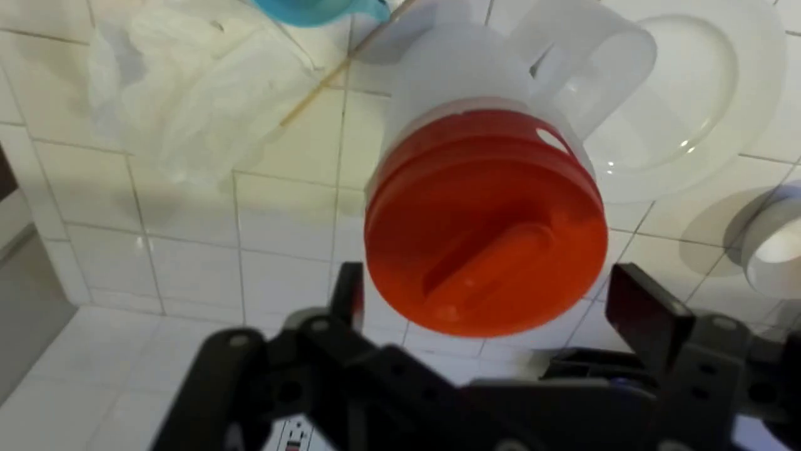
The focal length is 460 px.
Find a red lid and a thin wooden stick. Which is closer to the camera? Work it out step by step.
Red lid: pixel (485, 224), depth ≈ 21.2 cm
Thin wooden stick: pixel (310, 99), depth ≈ 44.1 cm
Compare the depths: 21.2 < 44.1
Closer to the camera: red lid
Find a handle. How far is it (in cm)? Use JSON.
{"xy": [588, 51], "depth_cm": 20.6}
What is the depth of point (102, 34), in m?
0.37
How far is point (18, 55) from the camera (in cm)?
43.0
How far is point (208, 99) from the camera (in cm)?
41.8
